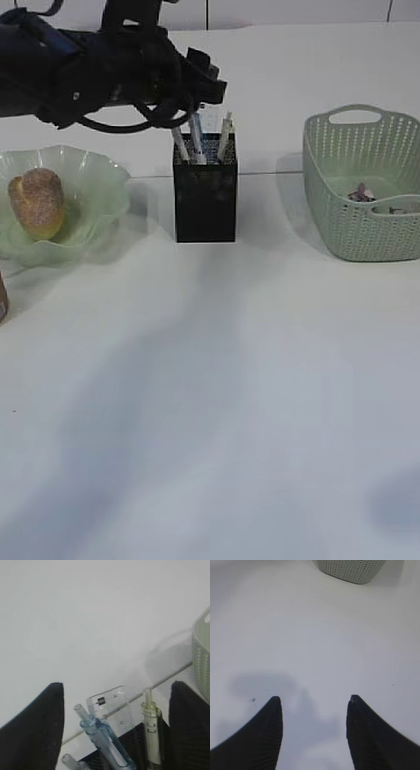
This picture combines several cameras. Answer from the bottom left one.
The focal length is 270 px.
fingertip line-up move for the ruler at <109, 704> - 4 millimeters to the left, 43 millimeters down
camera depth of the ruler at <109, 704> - 189 millimeters
